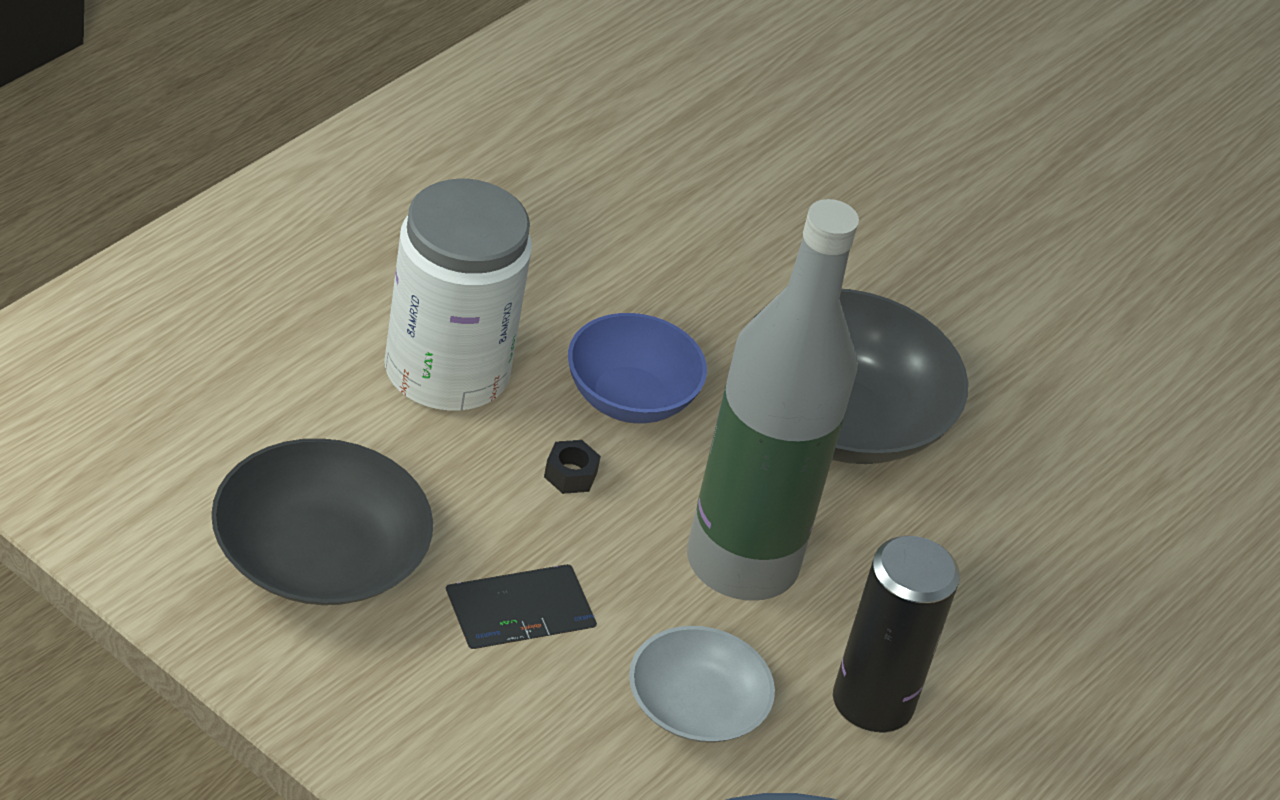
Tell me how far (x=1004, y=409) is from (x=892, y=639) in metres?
0.339

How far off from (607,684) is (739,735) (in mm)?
94

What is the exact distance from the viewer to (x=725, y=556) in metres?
1.883

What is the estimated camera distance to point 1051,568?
1.966 metres

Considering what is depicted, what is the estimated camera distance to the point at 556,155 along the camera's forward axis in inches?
86.13

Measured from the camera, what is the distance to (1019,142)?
228.2 cm

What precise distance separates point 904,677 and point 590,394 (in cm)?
31.1

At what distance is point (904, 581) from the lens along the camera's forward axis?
1.754 metres

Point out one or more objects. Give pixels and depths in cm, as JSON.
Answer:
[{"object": "card", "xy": [520, 606], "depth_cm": 187.2}, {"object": "bottle", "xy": [779, 422], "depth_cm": 179.0}]

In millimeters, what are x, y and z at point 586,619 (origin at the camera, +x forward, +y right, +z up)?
(1872, -34, -140)

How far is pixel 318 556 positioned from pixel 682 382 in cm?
29.8

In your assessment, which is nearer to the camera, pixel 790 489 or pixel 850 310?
pixel 790 489

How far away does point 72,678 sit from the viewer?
2881mm

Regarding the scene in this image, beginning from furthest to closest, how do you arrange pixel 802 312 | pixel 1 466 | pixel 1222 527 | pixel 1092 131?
pixel 1092 131 → pixel 1222 527 → pixel 1 466 → pixel 802 312

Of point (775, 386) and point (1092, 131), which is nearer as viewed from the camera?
point (775, 386)

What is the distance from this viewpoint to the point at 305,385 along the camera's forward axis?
1.981 metres

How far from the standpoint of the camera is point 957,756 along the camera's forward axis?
1840 millimetres

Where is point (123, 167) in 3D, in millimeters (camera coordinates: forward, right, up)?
(3412, -599, 269)
